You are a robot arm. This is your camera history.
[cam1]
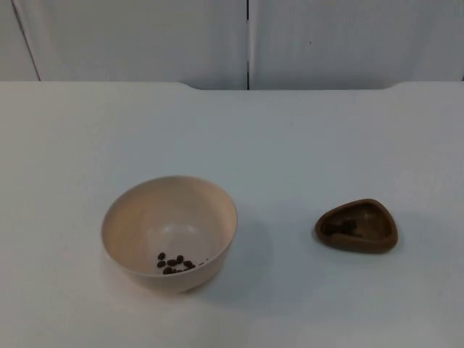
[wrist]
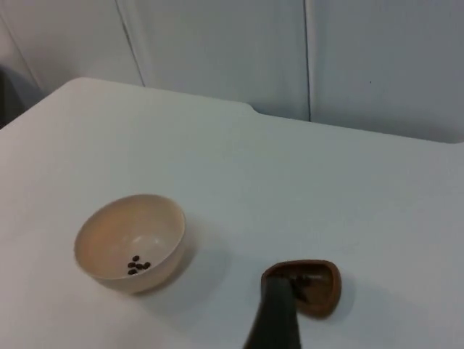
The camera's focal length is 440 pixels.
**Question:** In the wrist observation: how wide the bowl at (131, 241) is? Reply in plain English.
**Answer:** The bowl at (131, 241) measures 14.5 cm across.

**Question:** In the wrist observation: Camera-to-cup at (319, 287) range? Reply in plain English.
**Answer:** The estimated depth of the cup at (319, 287) from the camera is 53.9 cm.

